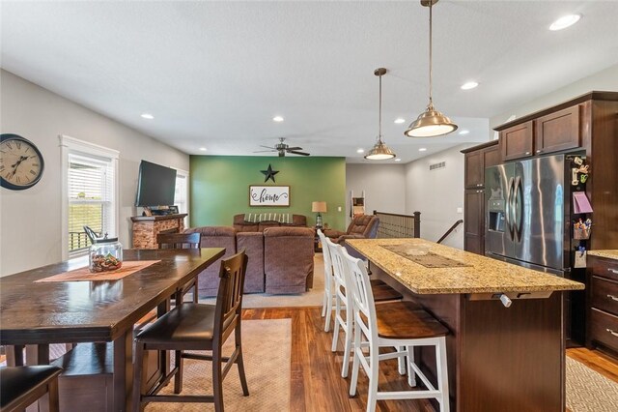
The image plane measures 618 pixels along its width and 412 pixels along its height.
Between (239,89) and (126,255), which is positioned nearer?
(126,255)

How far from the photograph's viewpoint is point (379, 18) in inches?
78.3

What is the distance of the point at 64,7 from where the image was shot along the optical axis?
1.86 meters

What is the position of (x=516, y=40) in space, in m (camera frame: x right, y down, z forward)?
(1.76, -1.41, 2.27)

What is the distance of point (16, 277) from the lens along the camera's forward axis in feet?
5.28

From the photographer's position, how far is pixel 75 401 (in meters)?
1.46

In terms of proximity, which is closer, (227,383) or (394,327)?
(394,327)

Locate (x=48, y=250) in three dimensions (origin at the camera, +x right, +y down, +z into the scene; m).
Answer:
(-3.07, 0.53, 3.15)

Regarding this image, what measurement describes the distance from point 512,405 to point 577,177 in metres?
2.14

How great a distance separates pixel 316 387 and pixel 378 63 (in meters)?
2.89

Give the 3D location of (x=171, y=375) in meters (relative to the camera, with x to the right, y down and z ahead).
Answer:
(-0.89, 1.10, 1.73)

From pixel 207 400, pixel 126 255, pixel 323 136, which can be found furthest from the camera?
pixel 323 136

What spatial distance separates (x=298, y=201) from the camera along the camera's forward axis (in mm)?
7980

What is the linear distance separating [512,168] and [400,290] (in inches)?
79.2

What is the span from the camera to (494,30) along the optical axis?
213cm

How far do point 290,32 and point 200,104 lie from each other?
212 cm

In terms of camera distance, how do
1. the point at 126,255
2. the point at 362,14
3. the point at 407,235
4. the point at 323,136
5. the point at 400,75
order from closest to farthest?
1. the point at 362,14
2. the point at 126,255
3. the point at 400,75
4. the point at 323,136
5. the point at 407,235

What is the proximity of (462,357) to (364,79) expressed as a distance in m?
2.72

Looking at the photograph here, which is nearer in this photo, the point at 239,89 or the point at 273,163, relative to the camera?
the point at 239,89

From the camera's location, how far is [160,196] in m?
5.46

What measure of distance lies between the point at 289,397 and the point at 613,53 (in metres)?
4.08

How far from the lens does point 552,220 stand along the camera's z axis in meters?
2.52

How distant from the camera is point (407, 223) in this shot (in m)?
7.41
